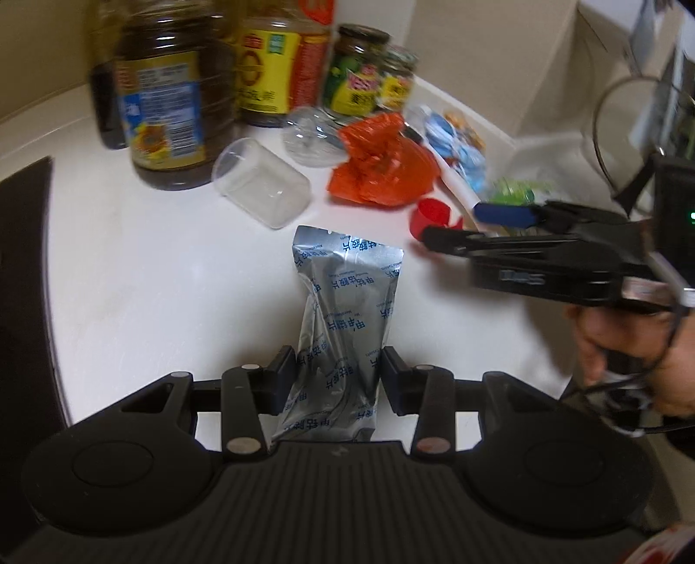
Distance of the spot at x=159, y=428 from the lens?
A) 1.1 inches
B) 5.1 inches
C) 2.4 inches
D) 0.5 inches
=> C
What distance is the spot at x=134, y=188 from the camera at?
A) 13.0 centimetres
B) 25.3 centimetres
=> B
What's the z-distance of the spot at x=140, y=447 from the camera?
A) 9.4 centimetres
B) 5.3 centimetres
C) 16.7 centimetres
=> B
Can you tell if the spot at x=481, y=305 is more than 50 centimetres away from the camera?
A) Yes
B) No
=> B
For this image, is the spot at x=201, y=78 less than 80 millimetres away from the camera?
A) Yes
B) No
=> B
